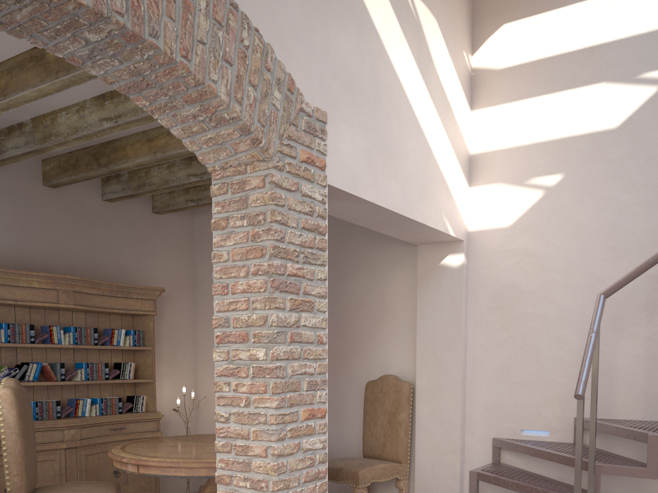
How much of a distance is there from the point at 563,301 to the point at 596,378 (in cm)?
122

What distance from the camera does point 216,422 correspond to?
122 inches

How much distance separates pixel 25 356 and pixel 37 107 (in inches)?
71.9

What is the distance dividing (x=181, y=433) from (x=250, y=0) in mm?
4301

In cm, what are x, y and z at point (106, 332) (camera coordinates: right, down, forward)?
(-189, 72, 550)

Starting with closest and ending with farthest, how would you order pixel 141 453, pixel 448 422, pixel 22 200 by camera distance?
pixel 141 453, pixel 448 422, pixel 22 200

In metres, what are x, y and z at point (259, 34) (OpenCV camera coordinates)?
(-0.30, -0.88, 3.13)

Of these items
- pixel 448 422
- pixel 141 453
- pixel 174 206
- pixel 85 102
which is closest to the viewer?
pixel 141 453

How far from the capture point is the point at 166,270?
632 cm

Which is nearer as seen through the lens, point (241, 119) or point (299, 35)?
point (241, 119)

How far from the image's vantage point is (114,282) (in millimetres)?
5813

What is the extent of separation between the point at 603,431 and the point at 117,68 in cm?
327

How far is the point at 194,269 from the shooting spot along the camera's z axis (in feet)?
21.7

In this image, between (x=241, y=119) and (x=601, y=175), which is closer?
(x=241, y=119)

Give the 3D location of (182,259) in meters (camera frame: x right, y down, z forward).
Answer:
(-1.43, 0.14, 6.51)

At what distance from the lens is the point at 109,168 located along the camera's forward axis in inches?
195

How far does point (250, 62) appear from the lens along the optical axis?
3.06 metres

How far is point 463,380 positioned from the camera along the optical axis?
188 inches

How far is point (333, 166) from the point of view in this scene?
11.6 ft

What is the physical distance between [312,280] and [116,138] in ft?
7.74

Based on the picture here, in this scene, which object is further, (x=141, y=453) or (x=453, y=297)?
(x=453, y=297)

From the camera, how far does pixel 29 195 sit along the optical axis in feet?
17.4

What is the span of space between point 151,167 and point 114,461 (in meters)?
2.46
